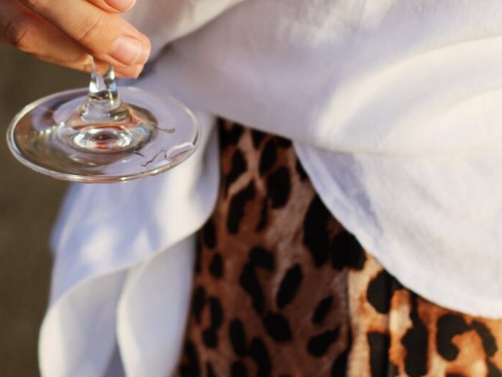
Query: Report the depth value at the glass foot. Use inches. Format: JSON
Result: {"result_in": 24.4}
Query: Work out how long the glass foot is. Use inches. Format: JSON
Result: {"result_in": 2.9}
